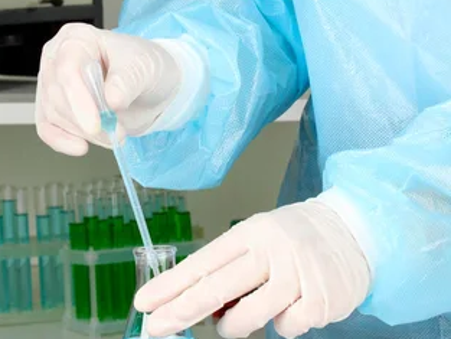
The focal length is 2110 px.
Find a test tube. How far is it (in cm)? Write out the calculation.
Pixel: (100, 244)
Edges: (91, 186), (108, 319)
Size in the image = sqrt((108 - 91)^2 + (319 - 186)^2) = 134 px
Actual size: about 13.3 cm
Distance from the camera = focal length * actual size / size in the image = 2110 * 13.3 / 134 = 209.4 cm
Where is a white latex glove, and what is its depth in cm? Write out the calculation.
Pixel: (265, 276)
Edges: (136, 305), (363, 256)
Size in the image = sqrt((363 - 136)^2 + (305 - 256)^2) = 232 px
Actual size: about 12.7 cm
Distance from the camera = focal length * actual size / size in the image = 2110 * 12.7 / 232 = 115.5 cm
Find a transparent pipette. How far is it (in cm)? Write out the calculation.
Pixel: (120, 156)
Edges: (90, 64), (157, 273)
Size in the image = sqrt((157 - 90)^2 + (273 - 64)^2) = 219 px
Actual size: about 13.0 cm
Distance from the camera = focal length * actual size / size in the image = 2110 * 13.0 / 219 = 125.3 cm
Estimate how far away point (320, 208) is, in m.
1.179
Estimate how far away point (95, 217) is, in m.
2.097
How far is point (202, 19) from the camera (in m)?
1.374
